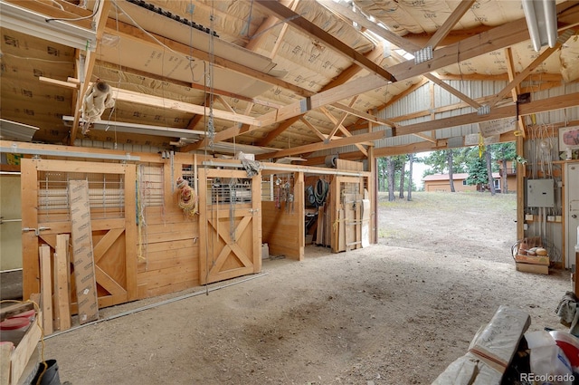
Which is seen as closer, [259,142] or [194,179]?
[194,179]

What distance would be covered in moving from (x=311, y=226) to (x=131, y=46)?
675 centimetres

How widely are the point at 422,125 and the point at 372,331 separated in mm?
3829

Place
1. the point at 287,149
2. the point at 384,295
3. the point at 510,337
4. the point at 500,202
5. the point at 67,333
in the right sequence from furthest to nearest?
the point at 500,202 → the point at 287,149 → the point at 384,295 → the point at 67,333 → the point at 510,337

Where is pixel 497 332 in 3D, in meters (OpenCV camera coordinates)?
(1.55, 1.04, 1.90)

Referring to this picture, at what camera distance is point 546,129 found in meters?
5.50

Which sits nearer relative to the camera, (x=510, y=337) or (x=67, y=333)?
(x=510, y=337)

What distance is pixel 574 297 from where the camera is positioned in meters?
2.76

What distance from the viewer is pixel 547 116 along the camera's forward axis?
552cm

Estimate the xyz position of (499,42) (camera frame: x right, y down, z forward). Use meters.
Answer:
(1.87, -1.33, 2.26)

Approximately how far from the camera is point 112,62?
2854mm

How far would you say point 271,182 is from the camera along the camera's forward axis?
765cm

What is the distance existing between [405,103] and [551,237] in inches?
188

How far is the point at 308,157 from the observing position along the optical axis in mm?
9805

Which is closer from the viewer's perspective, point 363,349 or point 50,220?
point 363,349

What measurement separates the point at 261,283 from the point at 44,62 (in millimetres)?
4887

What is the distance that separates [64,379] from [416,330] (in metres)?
3.54

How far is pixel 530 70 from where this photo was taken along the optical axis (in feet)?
11.5

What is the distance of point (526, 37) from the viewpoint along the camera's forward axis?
7.00 ft

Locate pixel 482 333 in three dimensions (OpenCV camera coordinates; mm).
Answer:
(1462, 1068, 1923)

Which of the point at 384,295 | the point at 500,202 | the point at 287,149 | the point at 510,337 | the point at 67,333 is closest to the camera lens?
the point at 510,337

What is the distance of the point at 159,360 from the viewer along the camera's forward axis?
245 centimetres

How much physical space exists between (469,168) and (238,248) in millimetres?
22151
